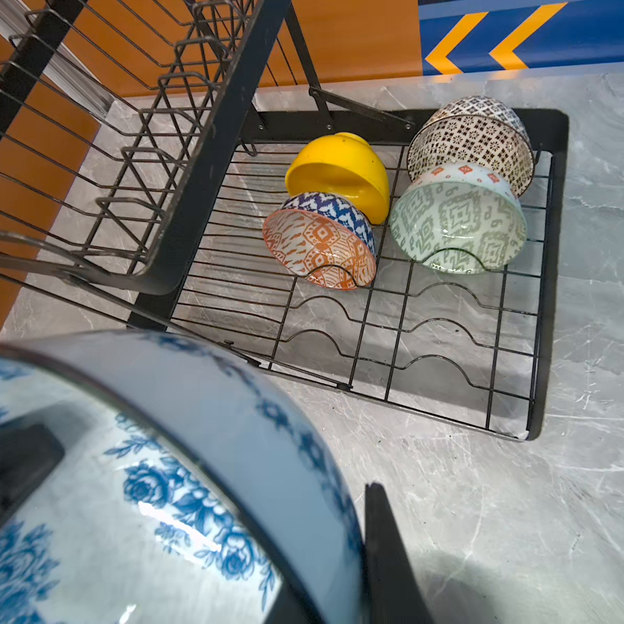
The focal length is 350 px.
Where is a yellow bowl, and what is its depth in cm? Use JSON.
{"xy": [338, 165], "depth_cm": 31.8}
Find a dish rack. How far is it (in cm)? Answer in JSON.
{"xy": [431, 343], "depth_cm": 35.0}
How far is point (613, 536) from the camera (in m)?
0.275
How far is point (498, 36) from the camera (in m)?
0.435
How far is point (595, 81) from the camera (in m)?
0.406
